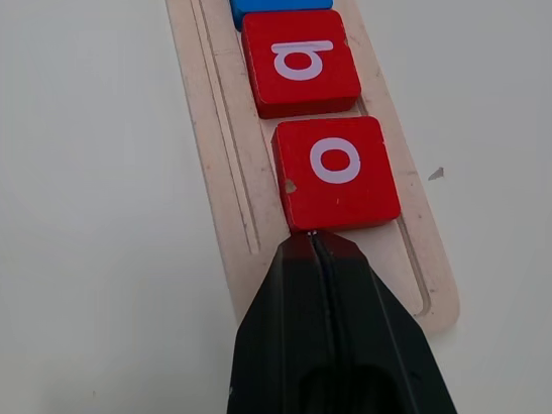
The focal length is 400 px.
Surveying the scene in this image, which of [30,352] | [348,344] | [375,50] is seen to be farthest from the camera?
[375,50]

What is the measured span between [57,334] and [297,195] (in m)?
0.070

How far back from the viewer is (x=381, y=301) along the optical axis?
2.72 inches

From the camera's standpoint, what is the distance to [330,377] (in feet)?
0.195

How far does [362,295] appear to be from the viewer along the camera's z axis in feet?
0.224

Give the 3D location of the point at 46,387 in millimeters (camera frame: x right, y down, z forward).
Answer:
(-55, 44, 95)

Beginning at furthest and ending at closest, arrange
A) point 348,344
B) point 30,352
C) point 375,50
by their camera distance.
point 375,50 → point 30,352 → point 348,344

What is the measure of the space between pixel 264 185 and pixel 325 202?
0.017m

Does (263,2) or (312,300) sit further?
(263,2)

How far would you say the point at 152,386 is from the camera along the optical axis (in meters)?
0.099

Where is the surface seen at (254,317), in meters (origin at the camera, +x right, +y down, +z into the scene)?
(-0.004, 0.019, 0.070)

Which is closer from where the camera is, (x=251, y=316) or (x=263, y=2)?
(x=251, y=316)

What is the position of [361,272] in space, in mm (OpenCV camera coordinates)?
(16, 12, 73)

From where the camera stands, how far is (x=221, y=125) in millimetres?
110

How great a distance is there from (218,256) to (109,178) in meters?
0.038

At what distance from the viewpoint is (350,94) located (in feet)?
0.365

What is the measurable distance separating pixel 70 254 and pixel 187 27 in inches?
2.82

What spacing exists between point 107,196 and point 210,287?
0.039m

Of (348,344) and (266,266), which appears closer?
(348,344)

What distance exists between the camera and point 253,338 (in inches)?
2.60

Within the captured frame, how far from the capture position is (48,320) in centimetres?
9.9

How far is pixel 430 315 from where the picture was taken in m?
0.105

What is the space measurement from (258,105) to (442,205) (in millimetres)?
63
